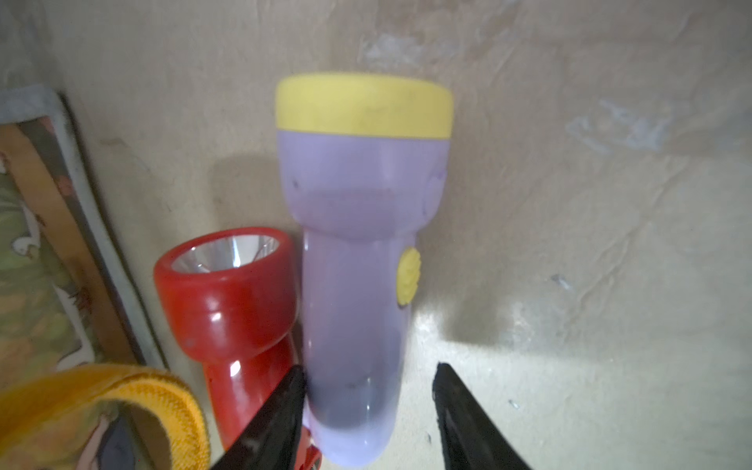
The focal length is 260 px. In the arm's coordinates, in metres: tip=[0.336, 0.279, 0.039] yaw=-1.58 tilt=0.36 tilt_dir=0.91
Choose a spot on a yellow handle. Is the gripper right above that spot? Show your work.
Yellow handle: pixel (58, 398)
Where the gripper would land: (373, 384)
Offset right in the image ~ -0.087 m
Offset up in the image ~ 0.007 m (as if seen from straight overhead; perspective puts the point's pixel below the landing spot)
Image right, in the arm's axes = (cos(yaw), sin(yaw)) = (cos(-1.58), sin(-1.58)) = (-0.009, -1.000)
Image up, in the arm's axes = (-sin(yaw), cos(yaw)) = (1.000, -0.009)
Move = offset right * image right + offset up * image up = -0.087 * (-0.009, -1.000) + 0.007 * (1.000, -0.009) = (0.008, 0.087) m
New position = tip + move = (0.336, 0.279) + (0.008, 0.087) = (0.344, 0.366) m
Length of the move = sqrt(0.008**2 + 0.087**2) = 0.087 m
Lined up (within 0.02 m)? 0.087 >= 0.02, so no
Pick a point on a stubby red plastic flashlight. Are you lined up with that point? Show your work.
Stubby red plastic flashlight: pixel (225, 281)
Where the gripper would land: (373, 384)
Offset right in the image ~ -0.042 m
Offset up in the image ~ 0.039 m
Image right, in the arm's axes = (cos(yaw), sin(yaw)) = (cos(-1.58), sin(-1.58)) = (-0.009, -1.000)
Image up, in the arm's axes = (-sin(yaw), cos(yaw)) = (1.000, -0.009)
Move = offset right * image right + offset up * image up = -0.042 * (-0.009, -1.000) + 0.039 * (1.000, -0.009) = (0.039, 0.042) m
New position = tip + move = (0.336, 0.279) + (0.039, 0.042) = (0.375, 0.321) m
Length of the move = sqrt(0.039**2 + 0.042**2) = 0.057 m
Lined up (within 0.02 m)? 0.057 >= 0.02, so no
